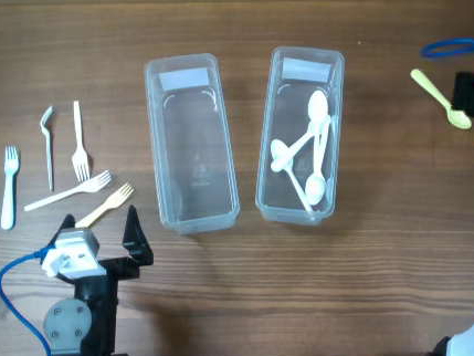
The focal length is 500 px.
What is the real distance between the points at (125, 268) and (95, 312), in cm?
9.1
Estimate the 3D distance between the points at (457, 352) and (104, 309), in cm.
47.2
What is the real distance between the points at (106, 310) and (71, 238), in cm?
14.3
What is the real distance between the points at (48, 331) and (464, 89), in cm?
72.3
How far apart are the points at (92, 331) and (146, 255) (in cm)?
14.6
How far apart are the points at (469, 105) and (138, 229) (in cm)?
56.7
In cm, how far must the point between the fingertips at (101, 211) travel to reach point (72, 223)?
5.0
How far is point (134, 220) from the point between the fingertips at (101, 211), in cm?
5.5
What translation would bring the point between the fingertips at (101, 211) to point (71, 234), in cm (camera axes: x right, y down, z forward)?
-4.5, 3.5, 0.2
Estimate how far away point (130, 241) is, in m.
0.690
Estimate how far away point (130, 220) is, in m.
0.720
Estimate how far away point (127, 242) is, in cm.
69.0
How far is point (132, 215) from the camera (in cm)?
73.1
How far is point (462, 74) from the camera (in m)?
0.829
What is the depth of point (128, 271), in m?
0.706
